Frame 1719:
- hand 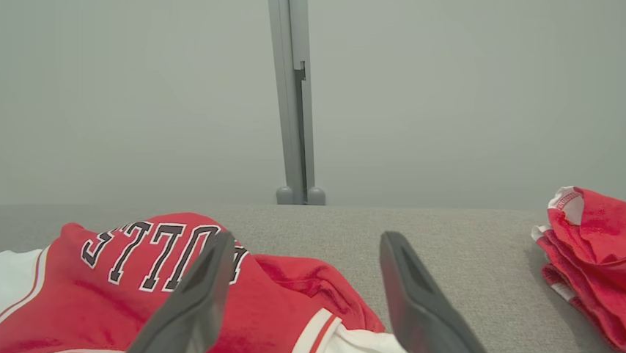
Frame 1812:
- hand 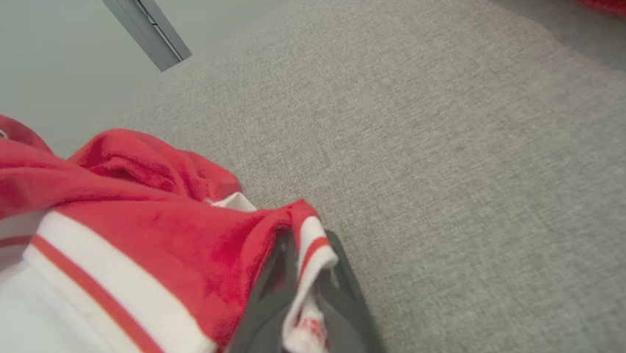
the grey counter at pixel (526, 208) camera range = 108 millimetres
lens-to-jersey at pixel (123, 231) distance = 109 millimetres
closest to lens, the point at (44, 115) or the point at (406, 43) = The point at (406, 43)
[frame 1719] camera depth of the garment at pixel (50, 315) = 274 millimetres
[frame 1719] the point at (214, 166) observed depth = 826 millimetres
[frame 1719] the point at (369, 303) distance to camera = 298 millimetres
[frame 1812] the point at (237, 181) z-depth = 158 millimetres
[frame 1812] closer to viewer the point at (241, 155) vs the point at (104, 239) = The point at (104, 239)
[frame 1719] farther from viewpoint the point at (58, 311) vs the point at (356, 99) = The point at (356, 99)
